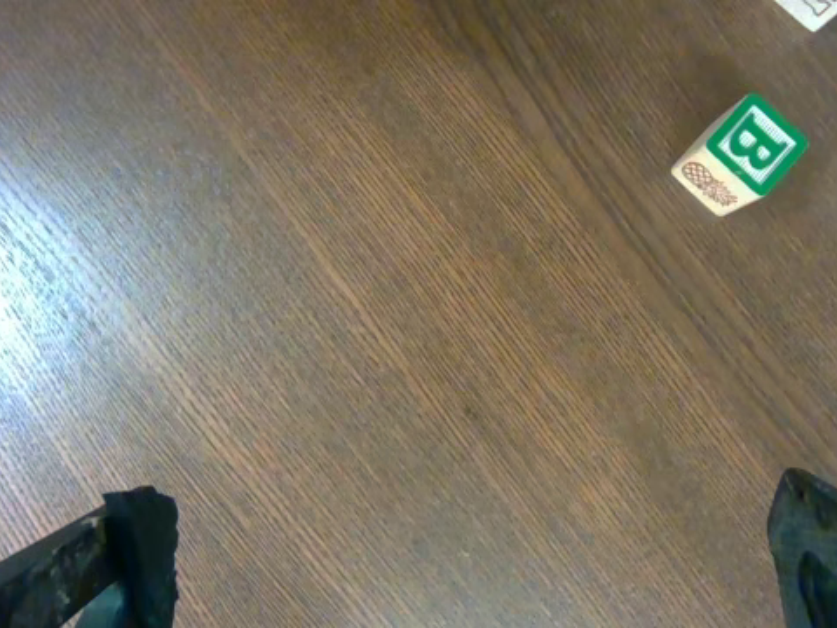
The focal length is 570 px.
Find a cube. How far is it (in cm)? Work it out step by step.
Pixel: (747, 149)
Edges: (709, 127), (771, 189)
Span in pixels = sqrt((771 - 709)^2 + (189 - 127)^2) = 88 px
Actual span: about 3.2 cm
Distance = focal length * actual span / span in pixels = 570 * 3.2 / 88 = 20.7 cm
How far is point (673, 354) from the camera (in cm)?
23.4
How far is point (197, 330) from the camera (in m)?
0.224
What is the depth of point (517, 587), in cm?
22.3
